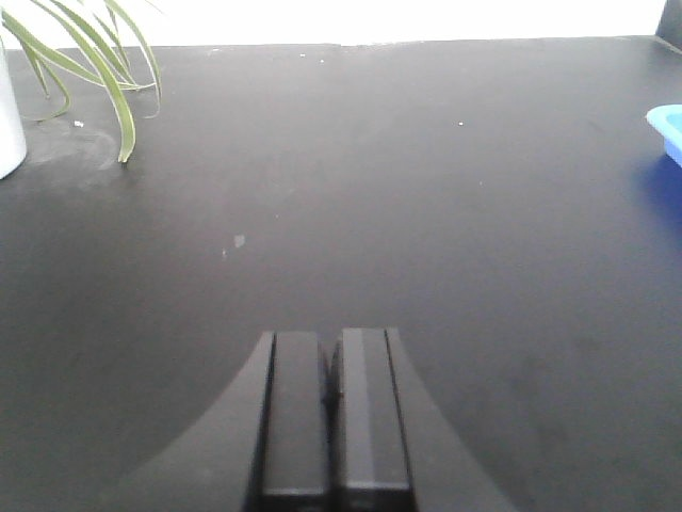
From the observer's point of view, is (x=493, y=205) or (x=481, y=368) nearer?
(x=481, y=368)

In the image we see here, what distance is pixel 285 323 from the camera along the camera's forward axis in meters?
0.315

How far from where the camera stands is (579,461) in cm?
23.9

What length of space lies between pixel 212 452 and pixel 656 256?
0.369m

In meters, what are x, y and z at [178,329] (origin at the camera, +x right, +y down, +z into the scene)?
(-0.091, 0.056, 0.312)

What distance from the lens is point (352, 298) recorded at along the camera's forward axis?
33.1cm

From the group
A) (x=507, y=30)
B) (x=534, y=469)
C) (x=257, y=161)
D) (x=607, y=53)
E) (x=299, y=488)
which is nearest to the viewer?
(x=299, y=488)

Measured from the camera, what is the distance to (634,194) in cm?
42.3

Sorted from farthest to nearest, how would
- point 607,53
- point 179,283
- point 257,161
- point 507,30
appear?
point 507,30 → point 607,53 → point 257,161 → point 179,283

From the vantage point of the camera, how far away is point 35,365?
291 millimetres

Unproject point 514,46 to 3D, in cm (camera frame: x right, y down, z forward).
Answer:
(25.7, -26.5, 74.7)

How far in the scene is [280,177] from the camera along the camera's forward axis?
0.458 metres

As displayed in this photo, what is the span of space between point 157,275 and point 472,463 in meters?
0.308

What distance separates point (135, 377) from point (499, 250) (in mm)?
247

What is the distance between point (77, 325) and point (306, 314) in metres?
0.137

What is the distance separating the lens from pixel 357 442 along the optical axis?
8.3cm

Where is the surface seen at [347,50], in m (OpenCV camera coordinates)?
(0.023, -0.260, 0.747)

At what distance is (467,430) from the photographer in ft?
0.833

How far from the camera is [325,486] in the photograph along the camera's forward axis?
77 millimetres

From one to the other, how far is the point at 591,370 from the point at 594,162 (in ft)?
0.811

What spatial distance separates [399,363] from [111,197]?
388 millimetres

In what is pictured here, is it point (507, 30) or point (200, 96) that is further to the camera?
point (507, 30)

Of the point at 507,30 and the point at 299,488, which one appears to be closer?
the point at 299,488
